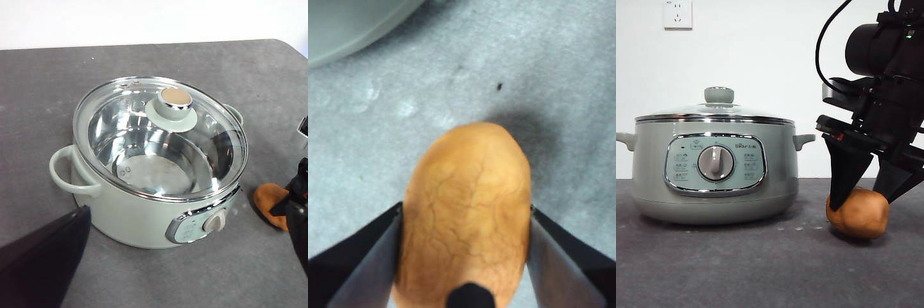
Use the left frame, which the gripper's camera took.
the lid at <127, 137> side relative to gripper (left/right):
left
jaws-to-pot at <127, 215> translation (centimeters):
left 7; down 12; forward 18
the lid at <127, 137> depth value (centimeters):
48
